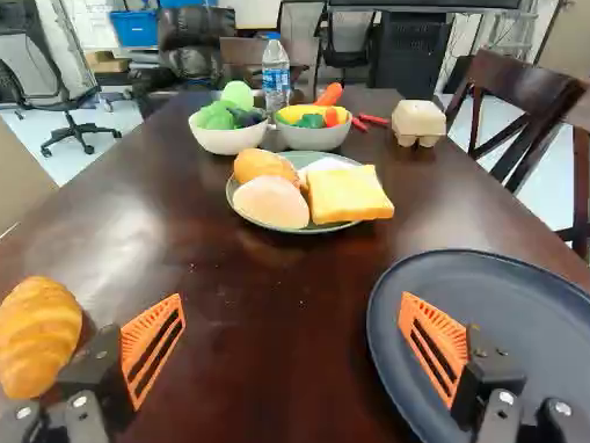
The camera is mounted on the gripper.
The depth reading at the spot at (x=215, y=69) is 258.6 cm.
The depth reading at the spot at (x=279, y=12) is 253.5 cm.
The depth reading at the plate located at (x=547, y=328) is 26.6 cm.
